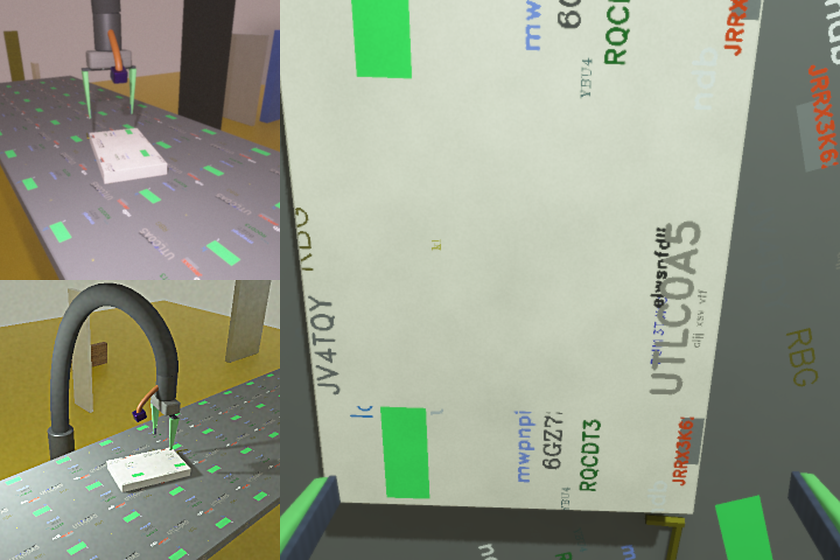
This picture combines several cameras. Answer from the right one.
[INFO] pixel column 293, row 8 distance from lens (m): 0.139
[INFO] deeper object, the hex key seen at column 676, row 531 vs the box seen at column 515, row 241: hex key
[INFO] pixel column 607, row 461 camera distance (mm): 180
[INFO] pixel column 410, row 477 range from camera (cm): 18.2
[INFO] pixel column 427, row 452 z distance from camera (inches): 7.1
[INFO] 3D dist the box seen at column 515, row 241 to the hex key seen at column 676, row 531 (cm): 14.1
